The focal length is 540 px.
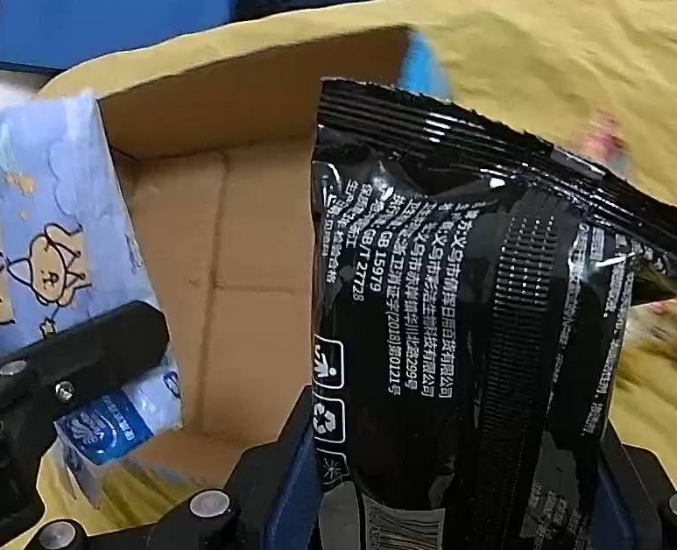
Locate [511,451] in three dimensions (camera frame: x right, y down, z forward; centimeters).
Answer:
(2.8, 2.9, 8.2)

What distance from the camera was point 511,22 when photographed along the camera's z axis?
34.9cm

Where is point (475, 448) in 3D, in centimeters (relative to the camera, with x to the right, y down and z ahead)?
(2.2, 2.9, 8.4)

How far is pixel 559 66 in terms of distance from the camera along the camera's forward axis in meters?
0.33

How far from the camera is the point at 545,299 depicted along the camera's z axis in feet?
0.25

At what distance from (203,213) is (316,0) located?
1.823 ft

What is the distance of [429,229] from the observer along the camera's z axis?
8.3 centimetres

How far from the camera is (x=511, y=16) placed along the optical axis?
0.35 metres

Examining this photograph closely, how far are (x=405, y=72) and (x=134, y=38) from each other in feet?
2.22

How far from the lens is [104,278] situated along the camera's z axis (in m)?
0.13

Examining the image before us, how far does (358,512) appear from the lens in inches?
3.85

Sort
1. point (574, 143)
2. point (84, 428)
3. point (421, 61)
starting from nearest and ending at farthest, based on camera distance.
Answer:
1. point (84, 428)
2. point (421, 61)
3. point (574, 143)

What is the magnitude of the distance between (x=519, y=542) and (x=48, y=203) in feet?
0.40

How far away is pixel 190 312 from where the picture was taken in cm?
43.0

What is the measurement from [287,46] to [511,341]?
27.1 cm

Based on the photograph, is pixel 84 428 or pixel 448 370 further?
pixel 84 428

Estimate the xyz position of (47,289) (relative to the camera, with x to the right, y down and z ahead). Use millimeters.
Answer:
(-72, 4, 119)

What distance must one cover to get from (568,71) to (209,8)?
2.343 ft

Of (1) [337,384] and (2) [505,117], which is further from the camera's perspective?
(2) [505,117]

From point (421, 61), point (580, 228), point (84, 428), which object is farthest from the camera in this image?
point (421, 61)

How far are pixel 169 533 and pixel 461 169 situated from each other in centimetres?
7.5

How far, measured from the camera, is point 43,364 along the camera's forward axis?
0.11 metres

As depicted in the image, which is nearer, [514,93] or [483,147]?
[483,147]
